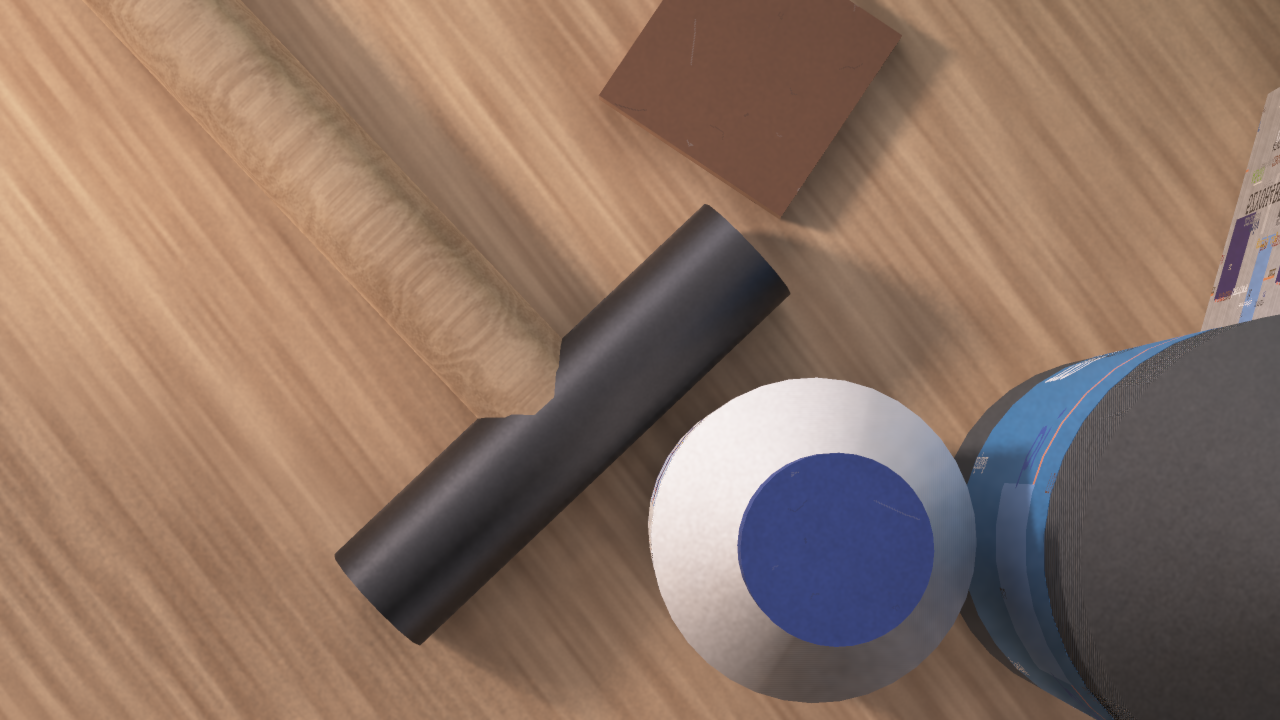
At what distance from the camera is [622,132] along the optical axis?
585mm

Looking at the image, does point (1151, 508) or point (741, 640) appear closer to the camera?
point (1151, 508)

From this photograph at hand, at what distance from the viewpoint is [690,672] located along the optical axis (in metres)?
0.581

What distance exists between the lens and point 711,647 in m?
0.455

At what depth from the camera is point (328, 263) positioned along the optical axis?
22.99 inches

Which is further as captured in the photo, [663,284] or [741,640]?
[663,284]

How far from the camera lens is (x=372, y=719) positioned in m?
0.580

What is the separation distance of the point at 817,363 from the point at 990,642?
0.244 ft

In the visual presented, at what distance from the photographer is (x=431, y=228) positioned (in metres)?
0.562

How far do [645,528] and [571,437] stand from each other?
36mm

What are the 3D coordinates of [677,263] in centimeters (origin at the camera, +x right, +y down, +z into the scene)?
(0.8, -2.0, 56.0)

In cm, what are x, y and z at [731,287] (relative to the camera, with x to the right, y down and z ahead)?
(1.9, -1.5, 55.8)

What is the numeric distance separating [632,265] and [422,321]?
0.171 ft

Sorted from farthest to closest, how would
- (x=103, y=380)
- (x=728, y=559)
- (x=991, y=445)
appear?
1. (x=103, y=380)
2. (x=991, y=445)
3. (x=728, y=559)

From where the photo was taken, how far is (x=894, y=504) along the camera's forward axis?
0.409 metres

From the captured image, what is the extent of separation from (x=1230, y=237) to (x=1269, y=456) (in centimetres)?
22.5

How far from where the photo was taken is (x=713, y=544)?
439 millimetres
